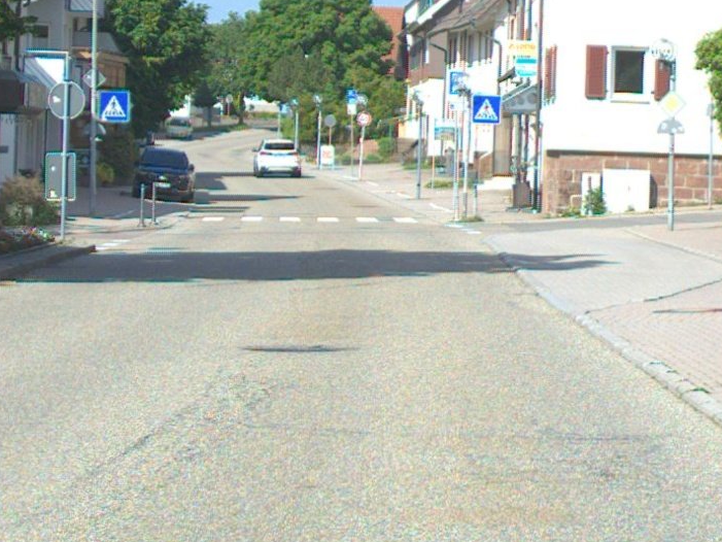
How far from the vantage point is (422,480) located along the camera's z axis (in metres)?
16.8

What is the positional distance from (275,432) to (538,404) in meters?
2.81

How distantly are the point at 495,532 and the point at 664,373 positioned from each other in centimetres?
1104

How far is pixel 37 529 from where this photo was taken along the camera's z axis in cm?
1442

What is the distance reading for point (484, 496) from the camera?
52.2 ft

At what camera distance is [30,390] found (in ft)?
76.3

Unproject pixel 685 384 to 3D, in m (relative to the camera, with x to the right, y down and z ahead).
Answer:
(2.21, 0.77, 24.05)

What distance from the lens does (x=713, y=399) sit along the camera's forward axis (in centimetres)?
2247

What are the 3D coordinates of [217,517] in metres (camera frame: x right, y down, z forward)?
(-0.60, 1.04, 14.96)

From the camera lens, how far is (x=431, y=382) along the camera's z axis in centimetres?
2413

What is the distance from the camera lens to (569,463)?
18.0 m

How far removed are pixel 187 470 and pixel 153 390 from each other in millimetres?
6067

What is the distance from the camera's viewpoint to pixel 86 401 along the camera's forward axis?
2219 cm

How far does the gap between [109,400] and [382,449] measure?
12.9 ft

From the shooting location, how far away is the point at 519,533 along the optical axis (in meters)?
14.4

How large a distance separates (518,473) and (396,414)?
391 cm

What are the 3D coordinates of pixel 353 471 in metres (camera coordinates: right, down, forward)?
(-0.03, 0.98, 17.31)
